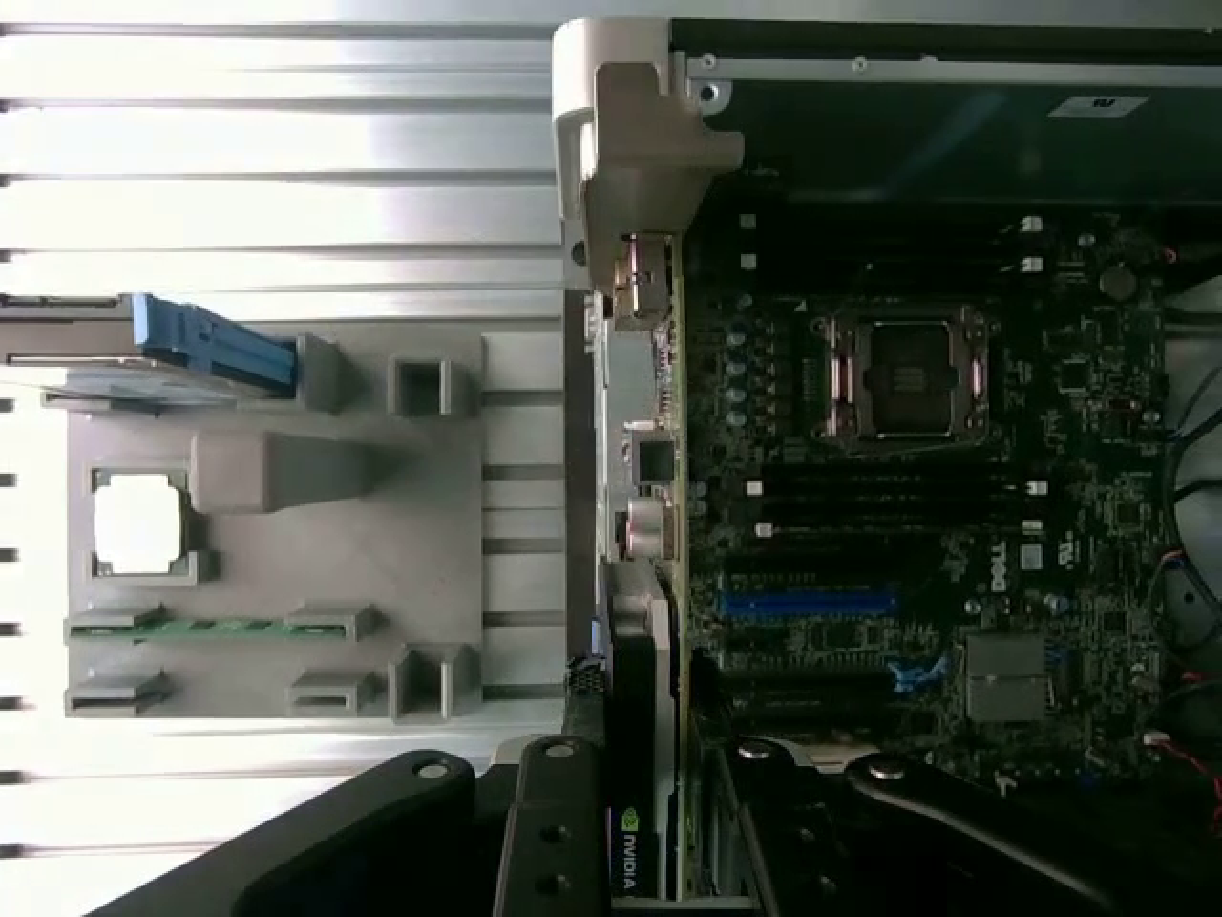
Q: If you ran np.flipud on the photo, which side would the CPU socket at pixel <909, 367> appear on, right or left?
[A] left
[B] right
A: [B] right
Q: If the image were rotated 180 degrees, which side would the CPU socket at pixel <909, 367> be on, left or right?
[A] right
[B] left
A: [B] left
